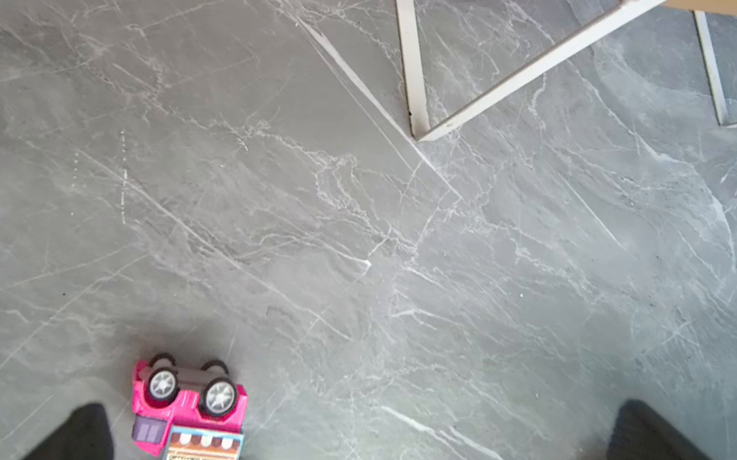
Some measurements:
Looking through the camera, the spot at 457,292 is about 300 millimeters away.
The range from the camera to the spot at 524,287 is 318 millimeters.
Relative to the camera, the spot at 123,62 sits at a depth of 238 millimeters.
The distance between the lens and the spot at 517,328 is 313 millimeters.
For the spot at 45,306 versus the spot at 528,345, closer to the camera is the spot at 45,306.
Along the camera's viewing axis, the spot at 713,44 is 418 millimeters out.
